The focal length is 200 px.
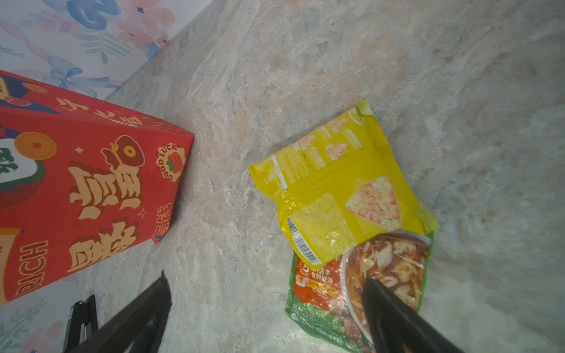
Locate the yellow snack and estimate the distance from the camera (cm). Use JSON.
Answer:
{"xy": [336, 189], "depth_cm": 16.5}

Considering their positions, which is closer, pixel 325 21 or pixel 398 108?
pixel 398 108

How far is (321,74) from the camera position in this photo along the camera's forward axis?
0.25m

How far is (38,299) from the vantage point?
517 millimetres

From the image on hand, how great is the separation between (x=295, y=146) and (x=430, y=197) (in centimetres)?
13.0

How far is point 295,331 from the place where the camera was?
0.22 metres

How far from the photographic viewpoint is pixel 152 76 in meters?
0.46

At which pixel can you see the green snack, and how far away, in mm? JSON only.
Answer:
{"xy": [318, 293], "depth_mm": 202}

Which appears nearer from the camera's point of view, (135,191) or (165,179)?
(135,191)

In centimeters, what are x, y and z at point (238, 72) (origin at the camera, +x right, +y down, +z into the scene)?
(-4.7, -15.9, 32.2)

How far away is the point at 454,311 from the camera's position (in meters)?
0.16

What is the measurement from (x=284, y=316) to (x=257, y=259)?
0.07 metres

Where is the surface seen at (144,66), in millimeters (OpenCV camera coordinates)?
(-314, -267, 508)

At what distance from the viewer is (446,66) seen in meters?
0.18

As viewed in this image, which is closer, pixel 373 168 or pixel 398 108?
pixel 373 168

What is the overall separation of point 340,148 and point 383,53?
120 mm

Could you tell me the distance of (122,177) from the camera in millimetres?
250

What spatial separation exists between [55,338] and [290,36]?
2.874ft

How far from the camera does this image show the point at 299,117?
0.840ft
